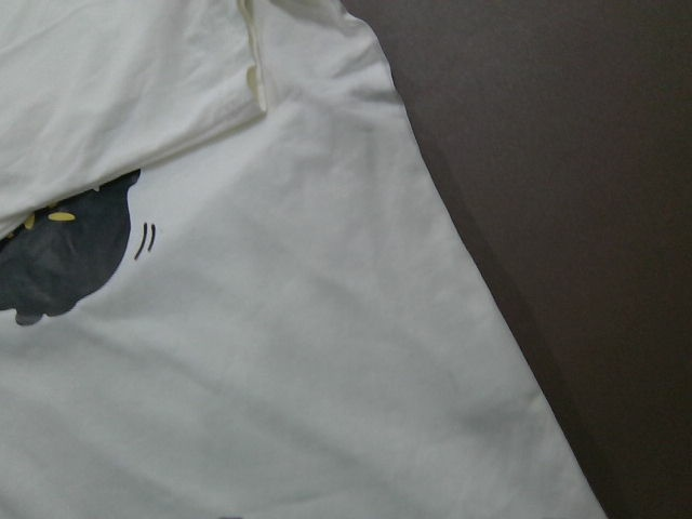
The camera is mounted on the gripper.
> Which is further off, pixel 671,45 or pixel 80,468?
pixel 80,468
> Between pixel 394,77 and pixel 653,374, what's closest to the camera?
pixel 653,374
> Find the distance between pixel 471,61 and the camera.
around 23.1 cm
